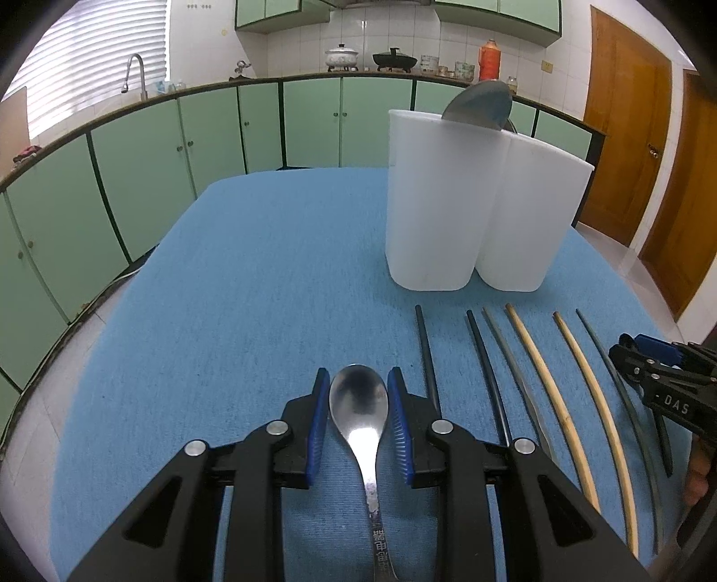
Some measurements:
Distance of point (340, 220) from the lens?
[a] 10.6 inches [b] 21.1 inches
a

Depth check: is point (174, 295) in front of point (183, 490) from the camera's point of view?
[a] No [b] Yes
a

Compute the norm of the vector from point (248, 250) to point (183, 490).
[a] 13.4 inches [b] 8.4 inches
b

Between point (151, 283) and point (340, 220), how far is it?
[a] 7.7 inches [b] 34.6 inches [c] 16.3 inches
a

how far away is point (174, 295) from point (411, 430)
[a] 14.3 inches [b] 4.5 inches [c] 8.0 inches
c

Report the depth value at point (248, 250).
[a] 16.0 inches [b] 28.2 inches [c] 9.0 inches [d] 50.0 inches
c

How much further away from here is point (151, 283) than point (374, 409)?
[a] 2.2 inches [b] 1.5 inches [c] 3.4 inches
c

